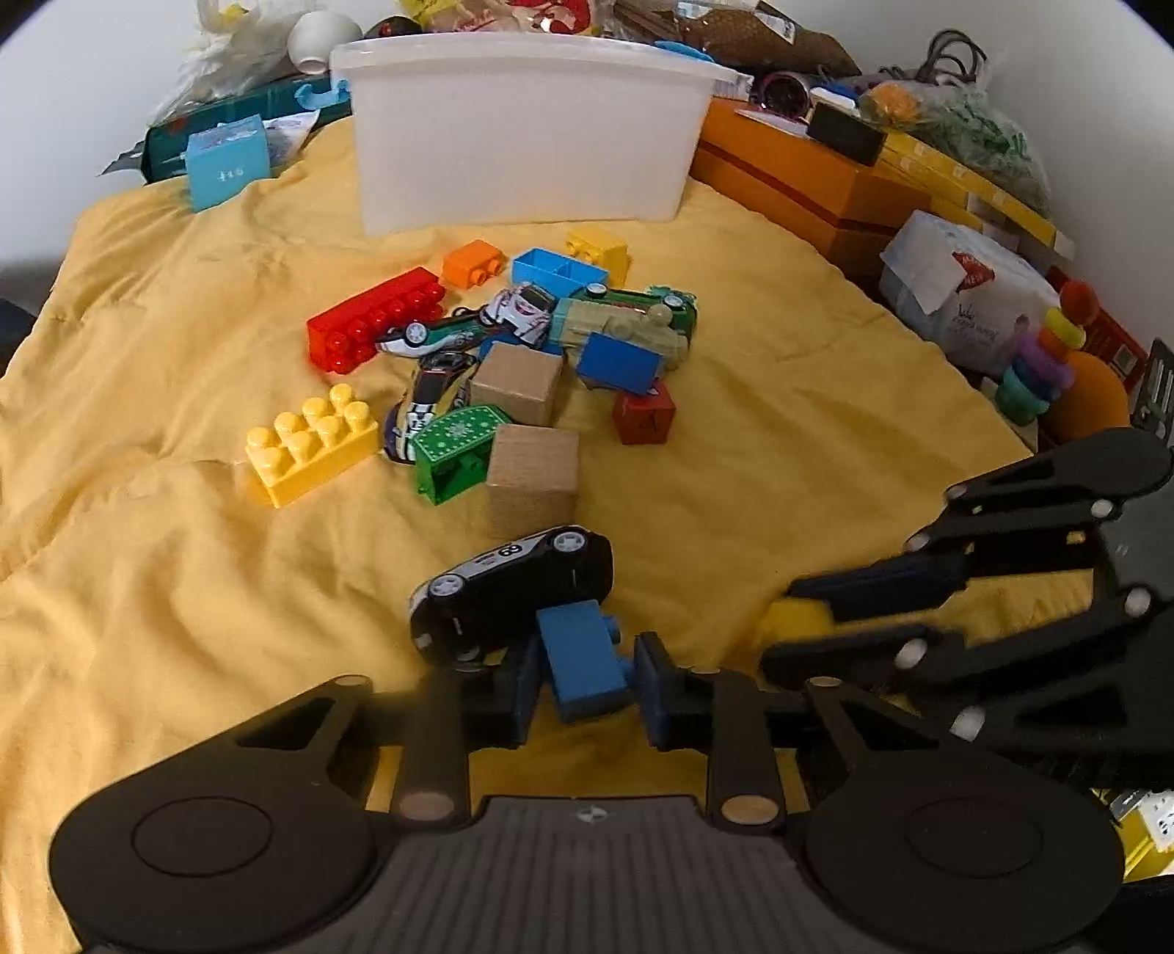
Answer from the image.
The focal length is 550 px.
**Question:** What is the distance between the camera and the white plastic bin at pixel (525, 136)?
**Answer:** Approx. 28.1 cm

**Question:** The small blue brick at pixel (582, 657) or the white bag at pixel (968, 293): which one is nearer the camera?
**Answer:** The small blue brick

**Question:** The white bag at pixel (968, 293) from the yellow cloth at pixel (147, 514), distance?
**Answer:** Approx. 47.7 cm

**Question:** the depth at the yellow cloth at pixel (147, 514)?
**Answer:** Approx. 15.6 cm

**Question:** Give your best guess for how wide the small blue brick at pixel (582, 657) is.
**Answer:** Approx. 1.8 cm

